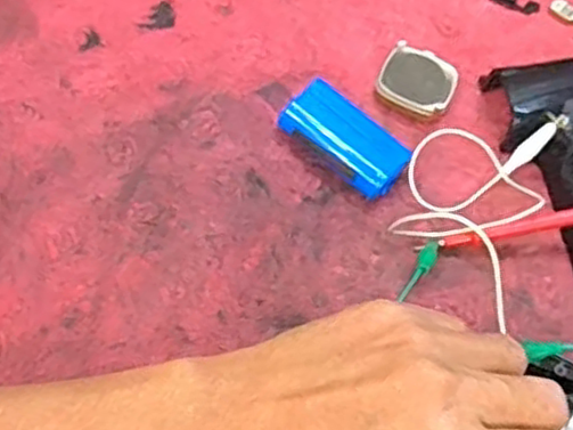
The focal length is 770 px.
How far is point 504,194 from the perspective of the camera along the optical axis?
1.412ft

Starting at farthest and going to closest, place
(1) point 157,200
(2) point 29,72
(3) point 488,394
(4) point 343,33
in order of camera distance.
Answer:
(4) point 343,33
(2) point 29,72
(1) point 157,200
(3) point 488,394

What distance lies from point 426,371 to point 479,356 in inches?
1.25

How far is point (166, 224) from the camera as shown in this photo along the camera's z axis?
37.5 cm

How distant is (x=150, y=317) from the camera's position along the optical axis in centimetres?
34.5

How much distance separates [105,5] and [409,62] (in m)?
0.185

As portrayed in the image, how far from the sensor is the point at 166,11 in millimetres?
469

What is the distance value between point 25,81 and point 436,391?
0.985ft

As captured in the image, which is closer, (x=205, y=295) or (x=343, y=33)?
(x=205, y=295)

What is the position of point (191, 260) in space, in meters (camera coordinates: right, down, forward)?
(-0.045, 0.022, 0.364)

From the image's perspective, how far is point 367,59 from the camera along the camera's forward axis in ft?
1.542

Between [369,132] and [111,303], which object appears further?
[369,132]

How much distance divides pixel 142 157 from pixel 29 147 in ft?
0.207

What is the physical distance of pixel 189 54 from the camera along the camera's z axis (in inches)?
17.51

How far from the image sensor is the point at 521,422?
249mm

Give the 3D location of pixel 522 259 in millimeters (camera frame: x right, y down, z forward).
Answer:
(118, 23, 406)

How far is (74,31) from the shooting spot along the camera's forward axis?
17.89 inches

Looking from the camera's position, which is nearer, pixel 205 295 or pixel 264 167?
pixel 205 295

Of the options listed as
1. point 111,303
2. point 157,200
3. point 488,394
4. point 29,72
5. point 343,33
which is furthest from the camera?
point 343,33

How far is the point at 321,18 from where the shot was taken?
1.574 ft

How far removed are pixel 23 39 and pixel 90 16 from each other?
0.043 meters

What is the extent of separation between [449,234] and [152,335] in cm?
16.1

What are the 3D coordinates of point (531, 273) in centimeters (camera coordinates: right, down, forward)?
(12.2, 3.0, 40.3)
